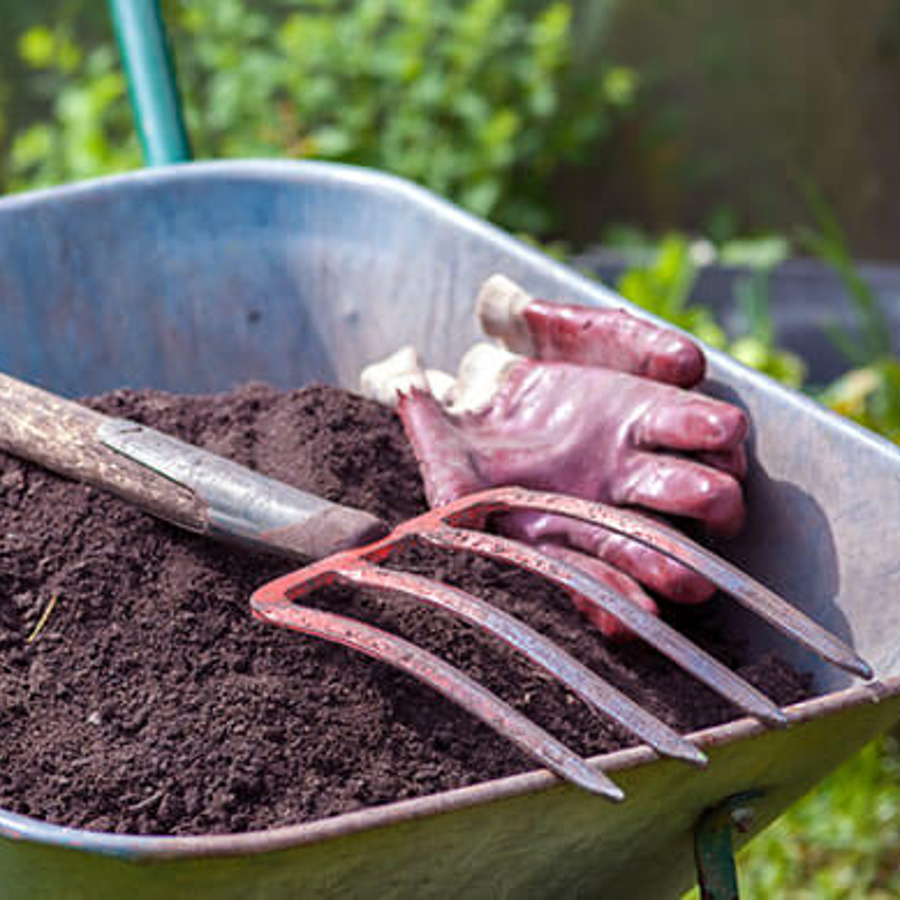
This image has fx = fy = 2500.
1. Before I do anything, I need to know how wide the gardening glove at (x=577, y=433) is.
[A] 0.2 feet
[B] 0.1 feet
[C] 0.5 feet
C
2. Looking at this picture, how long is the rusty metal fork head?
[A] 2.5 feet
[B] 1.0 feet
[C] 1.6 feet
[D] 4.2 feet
B
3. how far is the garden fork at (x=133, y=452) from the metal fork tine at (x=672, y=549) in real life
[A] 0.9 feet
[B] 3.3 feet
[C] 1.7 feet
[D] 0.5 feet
A
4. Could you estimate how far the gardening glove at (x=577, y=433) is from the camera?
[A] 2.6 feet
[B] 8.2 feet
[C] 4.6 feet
C
